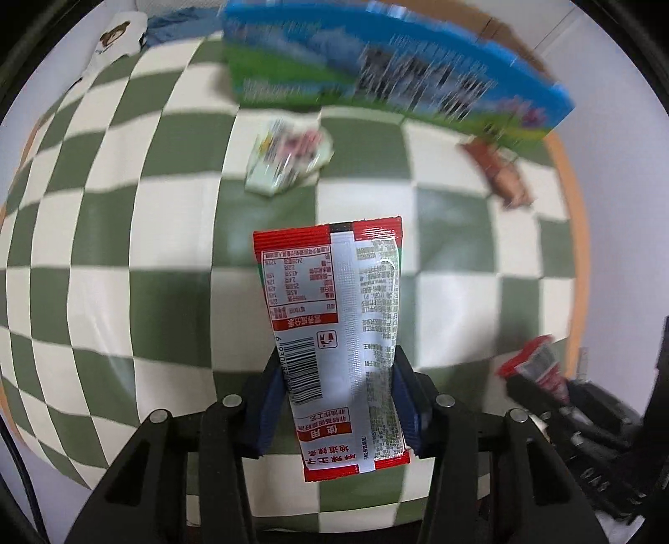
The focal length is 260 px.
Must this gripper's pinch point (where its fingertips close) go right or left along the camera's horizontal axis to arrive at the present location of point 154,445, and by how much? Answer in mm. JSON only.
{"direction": "left", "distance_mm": 56}

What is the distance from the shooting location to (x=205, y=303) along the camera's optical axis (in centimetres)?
16.0

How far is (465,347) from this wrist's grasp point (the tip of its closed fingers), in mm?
109

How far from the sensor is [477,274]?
0.608 feet

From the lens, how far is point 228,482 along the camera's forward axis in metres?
0.05

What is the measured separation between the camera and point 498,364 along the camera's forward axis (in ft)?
0.58

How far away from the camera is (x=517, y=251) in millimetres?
195

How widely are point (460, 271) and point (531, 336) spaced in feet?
0.34

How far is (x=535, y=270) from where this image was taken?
7.71 inches

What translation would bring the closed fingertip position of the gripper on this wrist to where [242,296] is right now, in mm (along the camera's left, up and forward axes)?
(63, 26, 34)

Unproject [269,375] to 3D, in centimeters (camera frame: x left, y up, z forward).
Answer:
(2.7, -3.6, 9.5)

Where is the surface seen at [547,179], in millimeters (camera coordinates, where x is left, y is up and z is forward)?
(-245, 122, 206)

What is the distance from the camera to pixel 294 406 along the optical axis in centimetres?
10.7

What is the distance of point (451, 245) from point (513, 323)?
0.300 feet

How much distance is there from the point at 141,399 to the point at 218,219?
15.5 cm

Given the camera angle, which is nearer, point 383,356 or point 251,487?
point 383,356

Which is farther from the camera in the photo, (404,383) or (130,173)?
(130,173)

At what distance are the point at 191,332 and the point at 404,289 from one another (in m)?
0.15

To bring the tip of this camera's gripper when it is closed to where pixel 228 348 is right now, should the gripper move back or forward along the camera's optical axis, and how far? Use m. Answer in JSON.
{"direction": "forward", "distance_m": 0.029}

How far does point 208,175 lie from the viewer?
167mm

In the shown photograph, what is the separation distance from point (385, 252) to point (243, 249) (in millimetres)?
107

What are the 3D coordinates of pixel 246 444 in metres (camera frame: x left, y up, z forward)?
(0.028, -0.049, 0.063)

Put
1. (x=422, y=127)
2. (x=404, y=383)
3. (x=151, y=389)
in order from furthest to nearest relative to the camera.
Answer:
(x=422, y=127) → (x=151, y=389) → (x=404, y=383)

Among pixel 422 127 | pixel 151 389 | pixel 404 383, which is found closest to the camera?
pixel 404 383

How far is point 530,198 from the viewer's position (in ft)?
0.66

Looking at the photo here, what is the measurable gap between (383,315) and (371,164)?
134 mm

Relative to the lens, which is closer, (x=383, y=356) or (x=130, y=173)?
(x=383, y=356)
